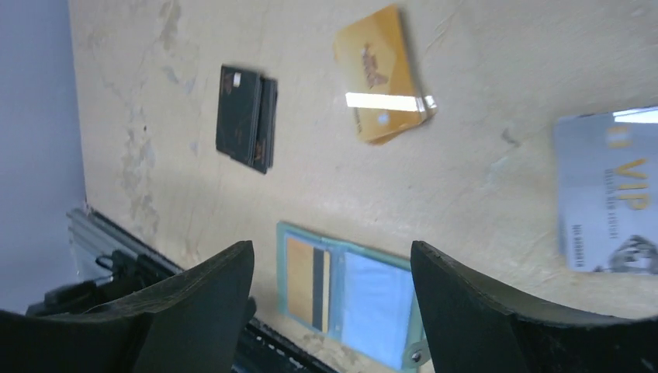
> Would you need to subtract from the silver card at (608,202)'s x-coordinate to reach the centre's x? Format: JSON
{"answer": "yes"}
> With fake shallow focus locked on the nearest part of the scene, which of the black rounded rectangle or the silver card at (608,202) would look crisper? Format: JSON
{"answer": "the silver card"}
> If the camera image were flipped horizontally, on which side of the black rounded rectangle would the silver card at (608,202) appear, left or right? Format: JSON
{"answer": "left"}
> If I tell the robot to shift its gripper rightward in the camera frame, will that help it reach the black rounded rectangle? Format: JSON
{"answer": "no"}
